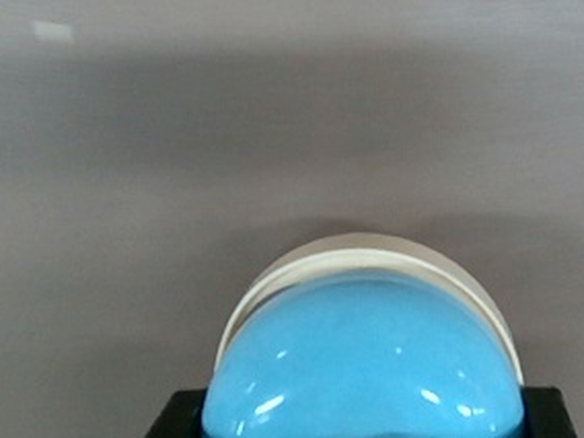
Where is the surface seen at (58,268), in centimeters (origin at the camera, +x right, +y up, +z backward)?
(-5.7, -1.2, -21.0)

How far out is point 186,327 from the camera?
207mm

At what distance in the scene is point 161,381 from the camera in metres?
0.211

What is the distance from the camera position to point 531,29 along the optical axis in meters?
0.175

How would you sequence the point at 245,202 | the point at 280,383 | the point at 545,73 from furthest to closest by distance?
the point at 245,202
the point at 545,73
the point at 280,383

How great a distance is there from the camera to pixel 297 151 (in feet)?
0.631

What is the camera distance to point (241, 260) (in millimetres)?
201

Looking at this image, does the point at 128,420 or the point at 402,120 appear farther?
the point at 128,420

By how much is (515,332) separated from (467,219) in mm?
30

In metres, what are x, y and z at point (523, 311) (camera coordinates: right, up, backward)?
(0.056, -0.022, -0.189)

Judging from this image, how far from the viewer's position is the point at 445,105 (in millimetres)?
183

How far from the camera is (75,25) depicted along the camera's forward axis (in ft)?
0.645

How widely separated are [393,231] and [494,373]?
6.2cm

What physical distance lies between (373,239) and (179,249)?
0.186ft

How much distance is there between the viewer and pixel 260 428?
0.131 metres

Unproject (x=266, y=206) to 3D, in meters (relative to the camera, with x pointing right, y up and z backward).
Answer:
(-0.006, 0.003, -0.197)

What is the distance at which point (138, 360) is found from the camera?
0.693ft

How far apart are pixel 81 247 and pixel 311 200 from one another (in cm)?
5.9

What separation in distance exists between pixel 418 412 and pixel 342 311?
0.068 feet

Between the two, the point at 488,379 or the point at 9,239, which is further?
the point at 9,239

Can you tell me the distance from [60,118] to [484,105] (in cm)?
10.2

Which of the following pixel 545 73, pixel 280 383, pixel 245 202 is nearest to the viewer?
pixel 280 383
